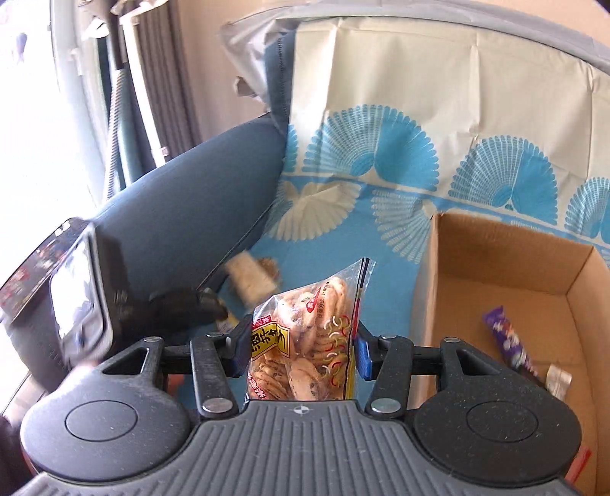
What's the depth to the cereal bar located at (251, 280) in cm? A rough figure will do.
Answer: Looks like 37 cm.
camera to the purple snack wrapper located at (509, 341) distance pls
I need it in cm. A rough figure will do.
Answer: The purple snack wrapper located at (509, 341) sits about 26 cm away.
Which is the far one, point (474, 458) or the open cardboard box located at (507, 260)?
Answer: The open cardboard box located at (507, 260).
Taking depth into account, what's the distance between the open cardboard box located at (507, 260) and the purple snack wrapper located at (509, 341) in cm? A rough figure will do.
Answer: ~13 cm
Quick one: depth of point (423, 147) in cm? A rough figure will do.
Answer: Point (423, 147) sits about 49 cm away.
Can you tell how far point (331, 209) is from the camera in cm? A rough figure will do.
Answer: About 52 cm from the camera.
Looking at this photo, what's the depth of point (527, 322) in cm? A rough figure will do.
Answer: The depth is 30 cm.
